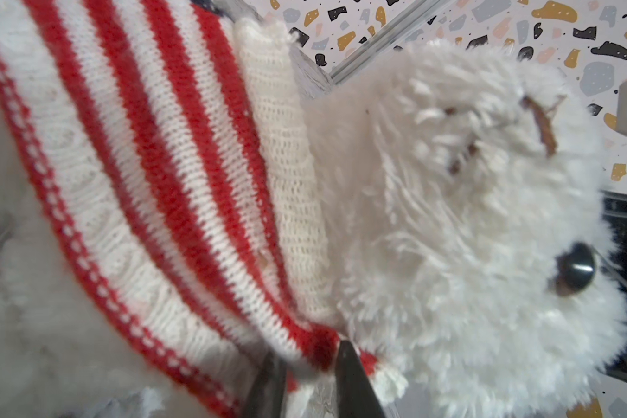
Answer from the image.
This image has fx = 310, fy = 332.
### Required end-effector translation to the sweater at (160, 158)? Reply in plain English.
Should be 3.6 centimeters to the left, 5.9 centimeters up and 1.1 centimeters forward.

